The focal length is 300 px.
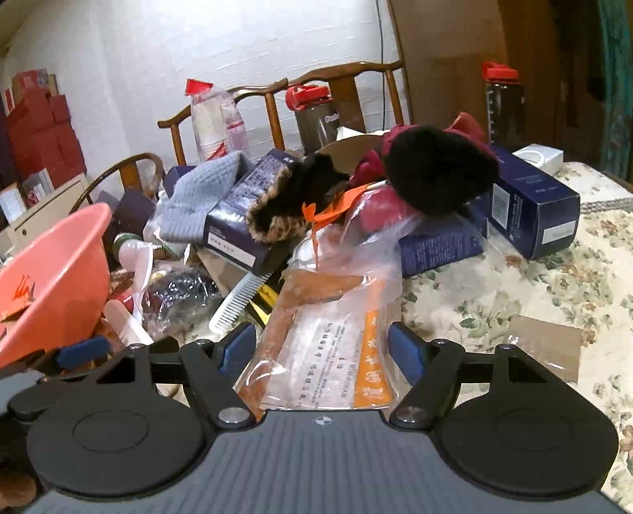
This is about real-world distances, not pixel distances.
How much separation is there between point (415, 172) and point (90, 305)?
33.0cm

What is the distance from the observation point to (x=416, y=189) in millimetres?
194

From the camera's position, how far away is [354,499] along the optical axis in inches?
1.39

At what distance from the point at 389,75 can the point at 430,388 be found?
3.940 ft

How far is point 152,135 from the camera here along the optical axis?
1.269m

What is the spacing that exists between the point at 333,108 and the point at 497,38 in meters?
0.465

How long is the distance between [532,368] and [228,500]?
0.082 m

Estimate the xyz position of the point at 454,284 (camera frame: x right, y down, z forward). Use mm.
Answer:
(114, 22, 231)

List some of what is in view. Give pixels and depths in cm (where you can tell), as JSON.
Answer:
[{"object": "cluttered desk", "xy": [556, 283], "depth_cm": 19.4}, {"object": "orange-edged plastic packet", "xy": [334, 357]}]

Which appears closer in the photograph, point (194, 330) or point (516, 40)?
point (194, 330)

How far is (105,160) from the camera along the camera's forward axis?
4.330 ft

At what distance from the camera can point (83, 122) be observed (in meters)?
1.194

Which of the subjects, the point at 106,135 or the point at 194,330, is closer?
the point at 194,330

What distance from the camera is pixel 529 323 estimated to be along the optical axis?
0.556ft

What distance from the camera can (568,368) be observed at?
0.134 metres

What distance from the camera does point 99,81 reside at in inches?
42.69

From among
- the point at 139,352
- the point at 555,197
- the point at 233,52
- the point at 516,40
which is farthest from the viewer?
the point at 233,52

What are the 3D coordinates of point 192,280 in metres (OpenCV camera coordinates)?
(-0.113, 0.021, 0.259)
